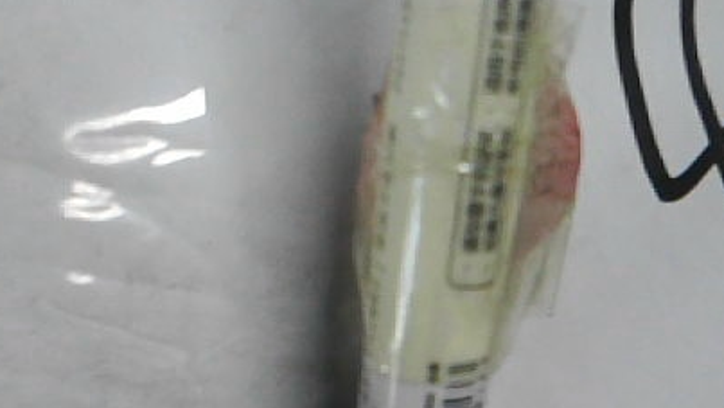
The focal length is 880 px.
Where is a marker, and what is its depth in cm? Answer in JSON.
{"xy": [448, 162], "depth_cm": 8.7}
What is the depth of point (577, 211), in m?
0.139
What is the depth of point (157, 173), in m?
0.107
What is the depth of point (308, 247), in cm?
11.8
